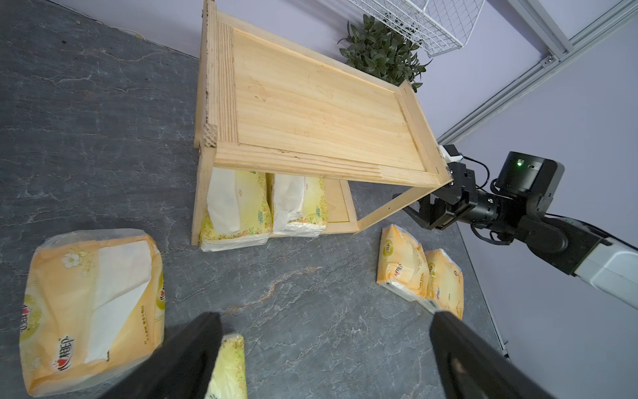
Depth of point (452, 108) from the viewer?
76.3 cm.
Distance of the lone orange pack near (91, 311) relative to point (543, 104)?
102.8 cm.
ok so the lone orange pack near (91, 311) and point (543, 104), which one is further away from the camera in this shot
Point (543, 104).
Depth to point (154, 84), please.
40.3 cm.
